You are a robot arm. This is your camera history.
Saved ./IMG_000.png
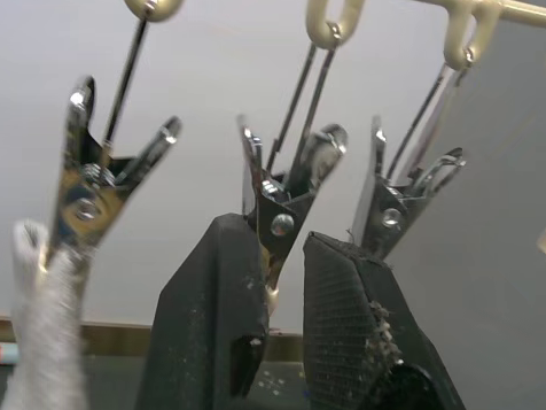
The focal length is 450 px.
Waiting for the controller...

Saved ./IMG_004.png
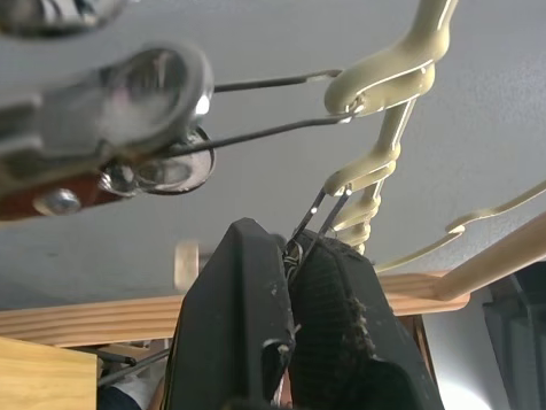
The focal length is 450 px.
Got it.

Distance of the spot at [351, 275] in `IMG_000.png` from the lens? about 7.9 cm
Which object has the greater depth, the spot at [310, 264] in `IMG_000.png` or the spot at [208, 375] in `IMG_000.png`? the spot at [310, 264] in `IMG_000.png`
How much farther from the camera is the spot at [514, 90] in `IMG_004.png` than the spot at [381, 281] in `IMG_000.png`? 55.8 cm
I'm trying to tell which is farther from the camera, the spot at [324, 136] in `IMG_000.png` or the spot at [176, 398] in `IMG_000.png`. the spot at [324, 136] in `IMG_000.png`
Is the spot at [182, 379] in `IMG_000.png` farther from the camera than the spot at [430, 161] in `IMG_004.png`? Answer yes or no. no
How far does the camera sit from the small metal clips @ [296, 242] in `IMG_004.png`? about 9.6 cm
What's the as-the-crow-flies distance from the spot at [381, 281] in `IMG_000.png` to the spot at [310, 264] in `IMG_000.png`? about 2.1 cm
